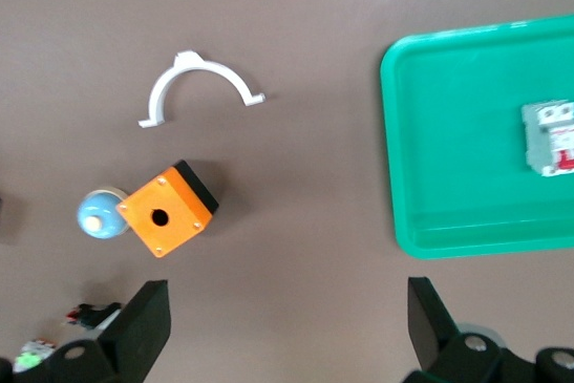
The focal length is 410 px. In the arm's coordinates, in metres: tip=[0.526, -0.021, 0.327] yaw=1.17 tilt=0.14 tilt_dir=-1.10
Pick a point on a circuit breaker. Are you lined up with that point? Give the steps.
Circuit breaker: pixel (558, 139)
Going straight down, the gripper lands at: (327, 127)
Offset right in the image ≈ 0.233 m
Offset up in the image ≈ 0.000 m
Image right, in the arm's axes = (cos(yaw), sin(yaw)) = (cos(1.17), sin(1.17)) = (0.390, 0.921)
Image up, in the arm's axes = (-sin(yaw), cos(yaw)) = (-0.921, 0.390)
Move = offset right × image right + offset up × image up = 0.233 × (0.390, 0.921) + 0.000 × (-0.921, 0.390) = (0.091, 0.215) m
New position = tip + move = (0.526, -0.021) + (0.091, 0.215) = (0.617, 0.194) m
Distance to move = √(0.091² + 0.215²) = 0.233 m
Lined up (within 0.02 m)? 0.233 ≥ 0.02, so no
